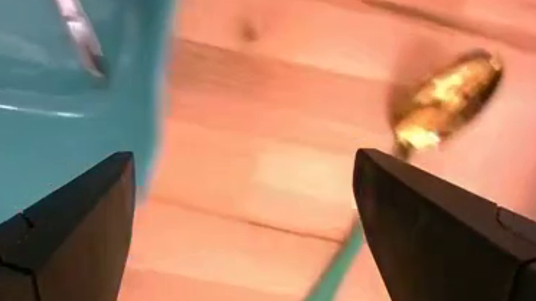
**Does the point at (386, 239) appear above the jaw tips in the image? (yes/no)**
No.

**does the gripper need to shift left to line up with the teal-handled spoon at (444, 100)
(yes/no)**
no

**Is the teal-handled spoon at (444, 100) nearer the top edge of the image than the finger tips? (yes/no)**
Yes.

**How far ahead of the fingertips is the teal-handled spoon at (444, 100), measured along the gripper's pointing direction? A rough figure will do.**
The teal-handled spoon at (444, 100): 5 inches.

